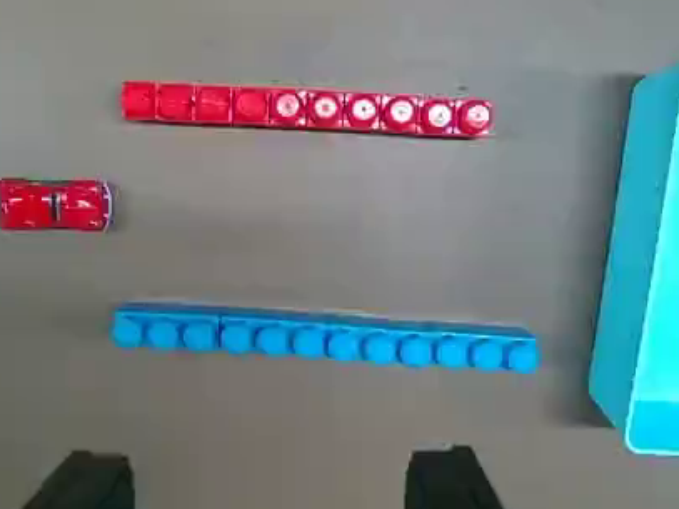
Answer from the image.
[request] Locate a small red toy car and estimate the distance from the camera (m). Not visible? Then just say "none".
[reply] (47, 206), 0.552 m
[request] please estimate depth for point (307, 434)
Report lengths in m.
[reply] 0.625 m
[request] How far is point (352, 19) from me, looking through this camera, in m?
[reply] 0.567 m
